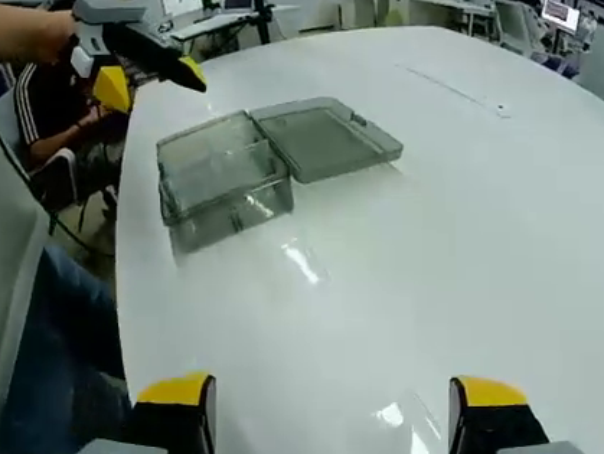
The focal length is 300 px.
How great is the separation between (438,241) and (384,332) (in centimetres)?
9.8

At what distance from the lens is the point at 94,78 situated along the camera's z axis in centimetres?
18.6

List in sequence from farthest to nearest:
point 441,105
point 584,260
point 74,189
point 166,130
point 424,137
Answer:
point 74,189, point 166,130, point 441,105, point 424,137, point 584,260

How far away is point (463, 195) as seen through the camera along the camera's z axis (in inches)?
10.86

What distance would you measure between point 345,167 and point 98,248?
5.103 feet

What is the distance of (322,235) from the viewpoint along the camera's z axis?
0.260m

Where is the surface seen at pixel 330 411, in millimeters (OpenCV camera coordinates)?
(16, 112, 160)

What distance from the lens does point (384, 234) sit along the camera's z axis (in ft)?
0.829

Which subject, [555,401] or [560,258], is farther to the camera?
[560,258]

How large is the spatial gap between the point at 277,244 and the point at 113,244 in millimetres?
1443

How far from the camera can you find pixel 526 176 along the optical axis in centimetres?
28.8

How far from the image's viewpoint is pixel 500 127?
370 millimetres

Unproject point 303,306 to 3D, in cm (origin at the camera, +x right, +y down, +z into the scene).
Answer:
(0.1, 5.7, 21.5)

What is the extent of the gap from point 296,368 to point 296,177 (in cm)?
15.7

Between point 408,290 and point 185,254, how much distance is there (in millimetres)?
195

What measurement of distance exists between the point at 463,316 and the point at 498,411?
13.5 centimetres

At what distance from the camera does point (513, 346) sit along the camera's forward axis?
0.165m

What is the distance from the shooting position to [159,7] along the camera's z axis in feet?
9.074

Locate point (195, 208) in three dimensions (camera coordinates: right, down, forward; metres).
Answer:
(-0.085, -0.016, 0.233)

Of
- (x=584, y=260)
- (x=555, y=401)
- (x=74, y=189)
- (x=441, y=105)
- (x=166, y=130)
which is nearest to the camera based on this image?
(x=555, y=401)

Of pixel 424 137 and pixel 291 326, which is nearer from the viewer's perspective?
pixel 291 326

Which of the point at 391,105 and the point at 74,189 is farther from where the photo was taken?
the point at 74,189

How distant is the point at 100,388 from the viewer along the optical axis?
0.306 metres
